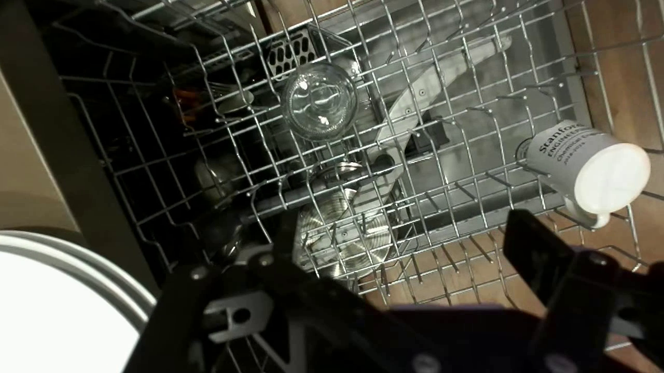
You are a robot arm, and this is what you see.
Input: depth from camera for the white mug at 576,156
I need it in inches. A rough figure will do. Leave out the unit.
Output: 16
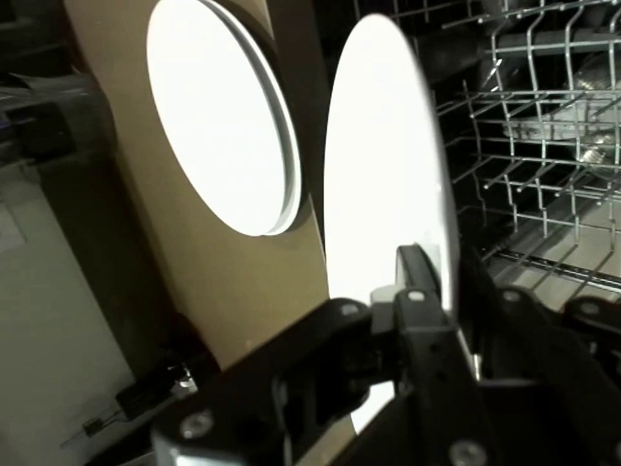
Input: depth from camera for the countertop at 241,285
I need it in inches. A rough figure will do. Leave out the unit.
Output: 25
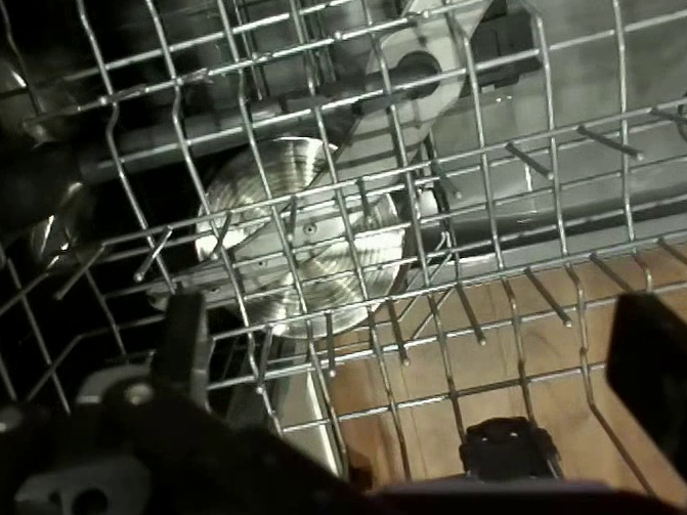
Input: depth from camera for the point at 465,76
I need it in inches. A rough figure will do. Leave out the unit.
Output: 19
